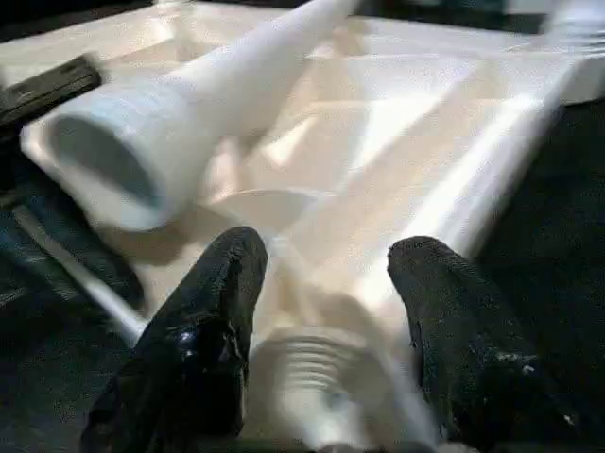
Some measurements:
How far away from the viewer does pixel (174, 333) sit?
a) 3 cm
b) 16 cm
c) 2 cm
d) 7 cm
d) 7 cm
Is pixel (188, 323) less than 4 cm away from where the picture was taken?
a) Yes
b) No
b) No
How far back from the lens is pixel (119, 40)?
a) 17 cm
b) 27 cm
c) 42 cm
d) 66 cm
c) 42 cm
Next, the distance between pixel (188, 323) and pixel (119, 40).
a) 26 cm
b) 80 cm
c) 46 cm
c) 46 cm
